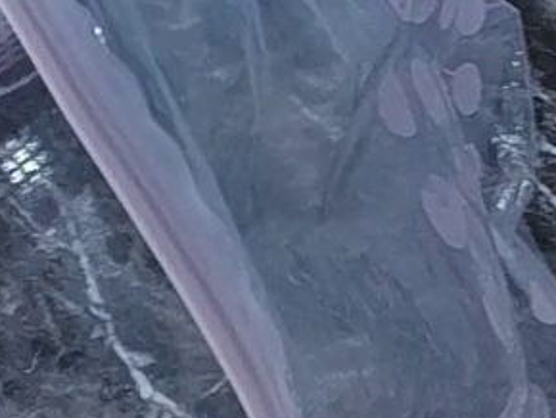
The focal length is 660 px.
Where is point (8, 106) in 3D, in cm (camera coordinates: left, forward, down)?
(15.8, 36.0, -5.7)

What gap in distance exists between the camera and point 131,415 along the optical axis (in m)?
0.317

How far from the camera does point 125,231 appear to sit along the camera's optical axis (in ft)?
1.134

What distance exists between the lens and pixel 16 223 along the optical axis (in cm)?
34.0

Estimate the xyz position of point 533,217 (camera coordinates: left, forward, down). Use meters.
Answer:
(-0.152, 0.372, 0.007)

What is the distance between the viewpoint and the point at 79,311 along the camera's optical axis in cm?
33.0

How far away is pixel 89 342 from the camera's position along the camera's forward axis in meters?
0.326

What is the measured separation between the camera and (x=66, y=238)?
341mm

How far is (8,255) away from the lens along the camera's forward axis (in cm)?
33.4

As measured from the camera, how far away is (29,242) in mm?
338

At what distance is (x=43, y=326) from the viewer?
1.068 feet

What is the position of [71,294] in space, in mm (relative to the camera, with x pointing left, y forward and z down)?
(108, 332, 46)
